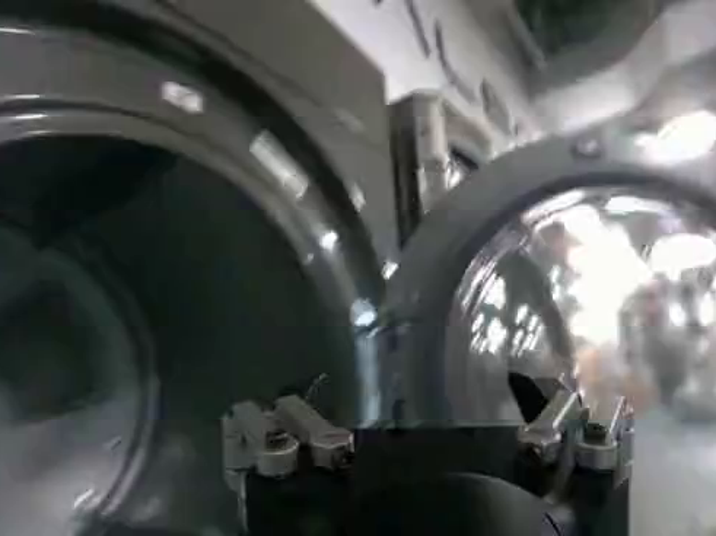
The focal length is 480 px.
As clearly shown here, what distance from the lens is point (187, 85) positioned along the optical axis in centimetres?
45.4

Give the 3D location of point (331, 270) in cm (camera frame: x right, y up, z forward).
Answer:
(-2.9, -0.3, 57.4)

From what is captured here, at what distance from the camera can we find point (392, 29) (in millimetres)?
2722

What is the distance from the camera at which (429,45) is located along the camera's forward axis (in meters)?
3.113

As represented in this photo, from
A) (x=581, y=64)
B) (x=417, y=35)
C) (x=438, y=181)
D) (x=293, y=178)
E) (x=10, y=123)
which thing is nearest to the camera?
(x=10, y=123)

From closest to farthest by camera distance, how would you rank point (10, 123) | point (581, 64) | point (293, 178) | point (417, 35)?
point (10, 123) < point (293, 178) < point (417, 35) < point (581, 64)

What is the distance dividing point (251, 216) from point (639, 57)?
5.594m

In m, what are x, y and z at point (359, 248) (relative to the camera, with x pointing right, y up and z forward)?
(0.003, 0.024, 0.590)

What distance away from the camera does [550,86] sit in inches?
200.34

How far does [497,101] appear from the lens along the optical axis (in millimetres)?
4178

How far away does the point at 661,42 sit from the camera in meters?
4.852

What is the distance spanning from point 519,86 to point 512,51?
0.360m

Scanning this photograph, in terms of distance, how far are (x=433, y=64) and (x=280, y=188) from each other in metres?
2.910

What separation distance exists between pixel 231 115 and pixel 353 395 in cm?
33.3

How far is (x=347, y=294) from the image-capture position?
579 mm

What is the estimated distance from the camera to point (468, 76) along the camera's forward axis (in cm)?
363.6

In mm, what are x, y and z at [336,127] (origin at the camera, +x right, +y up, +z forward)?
(-25, 173, 601)

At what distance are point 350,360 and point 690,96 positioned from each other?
254.38 inches

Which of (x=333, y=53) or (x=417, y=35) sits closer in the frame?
(x=333, y=53)

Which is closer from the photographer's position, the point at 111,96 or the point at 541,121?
the point at 111,96

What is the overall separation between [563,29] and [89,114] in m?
5.868

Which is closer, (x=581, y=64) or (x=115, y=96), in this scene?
(x=115, y=96)

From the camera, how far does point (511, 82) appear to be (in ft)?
15.335
